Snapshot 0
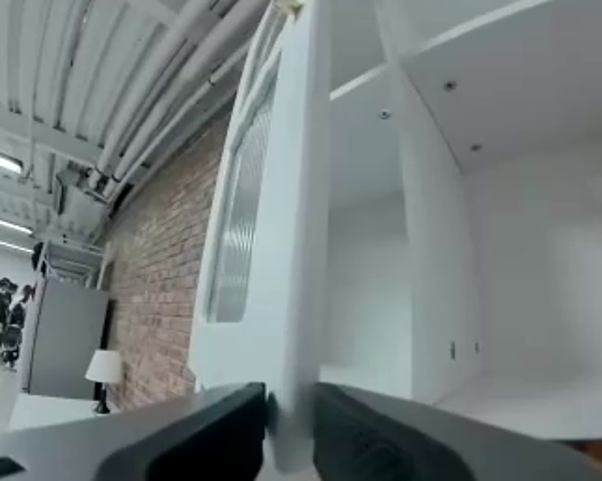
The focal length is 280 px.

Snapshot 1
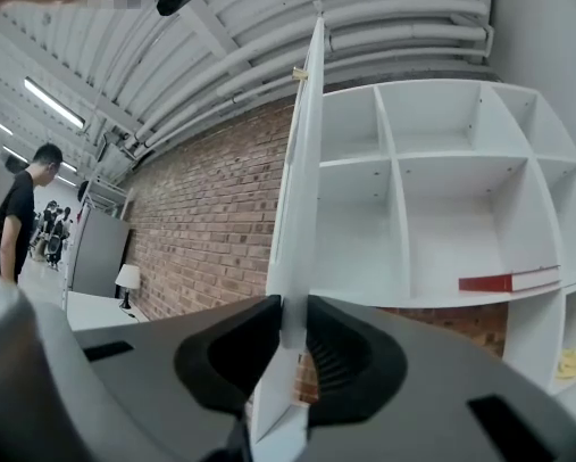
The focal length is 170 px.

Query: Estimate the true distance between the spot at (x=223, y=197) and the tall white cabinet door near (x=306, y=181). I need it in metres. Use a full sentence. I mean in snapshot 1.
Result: Measured point to point, the spot at (x=223, y=197) and the tall white cabinet door near (x=306, y=181) are 1.015 metres apart.
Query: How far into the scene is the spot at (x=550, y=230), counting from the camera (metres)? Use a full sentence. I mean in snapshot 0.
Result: The camera sees the spot at (x=550, y=230) at a depth of 0.307 metres.
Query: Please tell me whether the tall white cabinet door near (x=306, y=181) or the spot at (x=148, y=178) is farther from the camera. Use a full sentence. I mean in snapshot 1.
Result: Of the tall white cabinet door near (x=306, y=181) and the spot at (x=148, y=178), the one with the larger depth is the spot at (x=148, y=178).
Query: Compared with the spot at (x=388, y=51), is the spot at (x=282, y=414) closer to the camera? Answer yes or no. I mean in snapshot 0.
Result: Yes
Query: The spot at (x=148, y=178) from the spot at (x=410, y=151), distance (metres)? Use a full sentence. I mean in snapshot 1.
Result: From the spot at (x=148, y=178) to the spot at (x=410, y=151) it is 2.733 metres.
